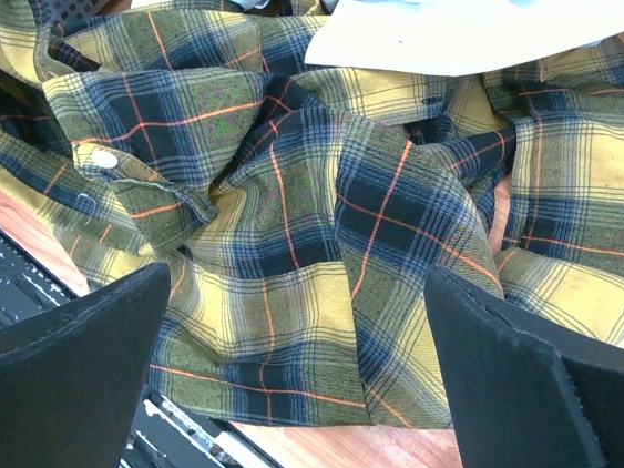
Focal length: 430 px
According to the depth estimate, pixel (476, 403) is 106 mm from the camera.
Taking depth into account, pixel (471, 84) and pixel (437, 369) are 241 mm apart.
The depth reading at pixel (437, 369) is 236 mm.
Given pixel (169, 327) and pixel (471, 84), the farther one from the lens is pixel (471, 84).
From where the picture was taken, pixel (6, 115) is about 303 mm away.
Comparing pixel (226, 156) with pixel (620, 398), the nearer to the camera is pixel (620, 398).
